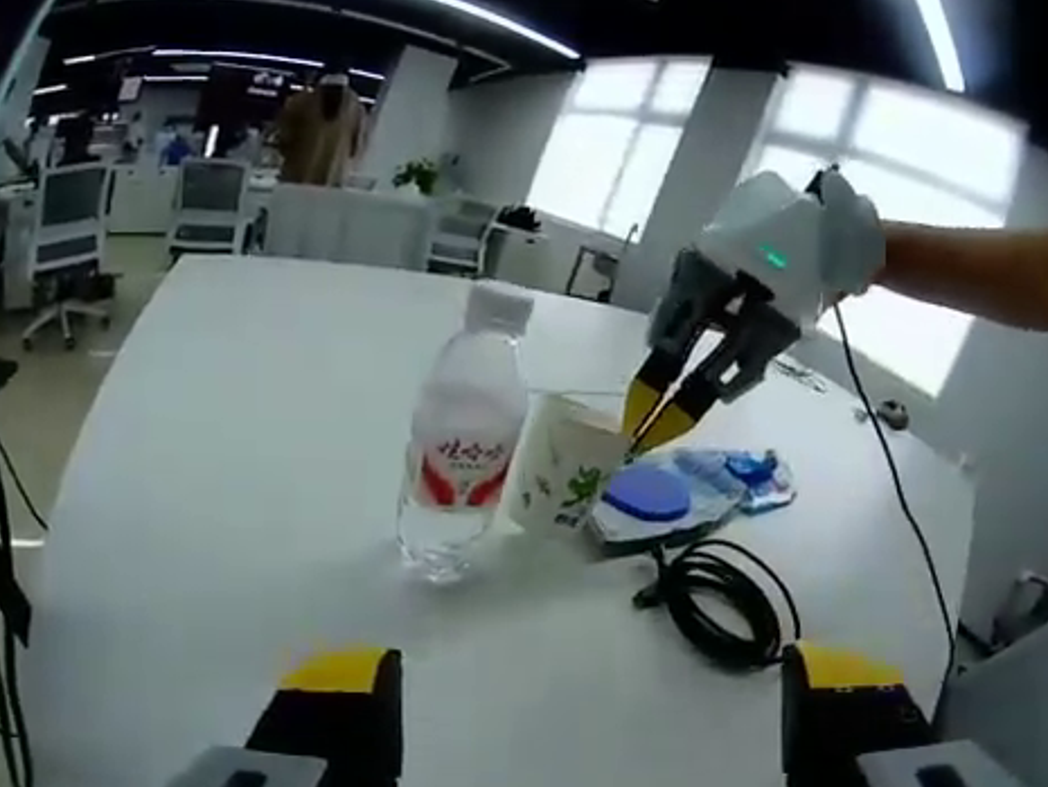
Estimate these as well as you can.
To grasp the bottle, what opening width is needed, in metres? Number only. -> 0.055
